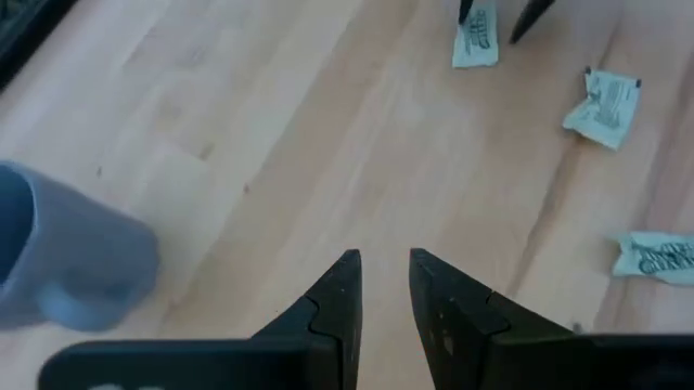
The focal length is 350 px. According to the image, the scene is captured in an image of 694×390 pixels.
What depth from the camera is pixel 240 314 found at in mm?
230

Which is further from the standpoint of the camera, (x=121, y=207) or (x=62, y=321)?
(x=121, y=207)

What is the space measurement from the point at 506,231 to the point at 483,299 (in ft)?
0.52

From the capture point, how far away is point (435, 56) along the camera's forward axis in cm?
26.5

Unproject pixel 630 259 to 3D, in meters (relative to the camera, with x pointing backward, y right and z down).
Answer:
(-0.192, 0.155, 0.034)

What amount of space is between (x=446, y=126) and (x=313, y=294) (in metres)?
0.20

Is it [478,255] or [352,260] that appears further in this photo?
[478,255]

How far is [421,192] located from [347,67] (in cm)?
12.0

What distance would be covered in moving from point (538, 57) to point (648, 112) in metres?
0.08

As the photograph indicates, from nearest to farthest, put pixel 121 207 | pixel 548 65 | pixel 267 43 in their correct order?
pixel 548 65 < pixel 121 207 < pixel 267 43

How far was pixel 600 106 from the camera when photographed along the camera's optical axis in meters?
0.22

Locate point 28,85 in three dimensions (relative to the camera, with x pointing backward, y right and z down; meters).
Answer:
(-0.345, -0.318, -0.113)

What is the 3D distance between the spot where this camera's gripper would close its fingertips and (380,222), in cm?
12.3

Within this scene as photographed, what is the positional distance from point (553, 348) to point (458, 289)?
0.113 feet

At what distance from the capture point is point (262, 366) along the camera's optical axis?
3.5cm

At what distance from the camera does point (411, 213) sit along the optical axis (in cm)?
23.0

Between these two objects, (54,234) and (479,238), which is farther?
(479,238)

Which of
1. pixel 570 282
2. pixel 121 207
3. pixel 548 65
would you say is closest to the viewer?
pixel 570 282

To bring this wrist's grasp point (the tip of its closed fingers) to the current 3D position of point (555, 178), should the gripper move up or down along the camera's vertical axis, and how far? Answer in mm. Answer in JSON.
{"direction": "up", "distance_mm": 32}

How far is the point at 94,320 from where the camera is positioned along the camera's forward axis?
17.4cm

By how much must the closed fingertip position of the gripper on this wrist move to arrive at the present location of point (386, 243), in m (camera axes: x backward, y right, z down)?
(-0.117, 0.014, 0.010)

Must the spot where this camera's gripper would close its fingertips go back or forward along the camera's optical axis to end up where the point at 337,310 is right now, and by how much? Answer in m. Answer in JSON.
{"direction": "back", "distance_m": 0.042}

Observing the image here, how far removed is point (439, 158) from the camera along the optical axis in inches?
9.39

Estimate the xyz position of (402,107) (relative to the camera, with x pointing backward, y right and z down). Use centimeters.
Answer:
(-25.7, 3.9, -6.6)

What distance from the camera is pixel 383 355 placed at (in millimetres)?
206

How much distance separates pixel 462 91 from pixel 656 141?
0.12 meters

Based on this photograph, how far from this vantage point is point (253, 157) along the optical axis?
26.7cm
